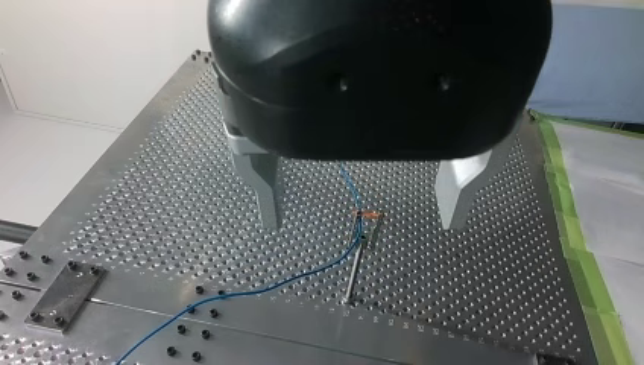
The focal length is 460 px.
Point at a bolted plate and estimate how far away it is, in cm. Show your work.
Location: (66, 292)
Opposite edges: (43, 328), (89, 265)
Span in pixels = √((89 - 43)² + (328 - 265)²) = 78 px
True span ≈ 9.4 cm
Distance = focal length · true span / span in pixels = 460 · 9.4 / 78 = 55.4 cm
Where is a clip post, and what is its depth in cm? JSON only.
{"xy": [353, 279], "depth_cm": 60.2}
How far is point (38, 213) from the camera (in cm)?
157.9
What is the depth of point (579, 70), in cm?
108.9
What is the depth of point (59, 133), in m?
1.903
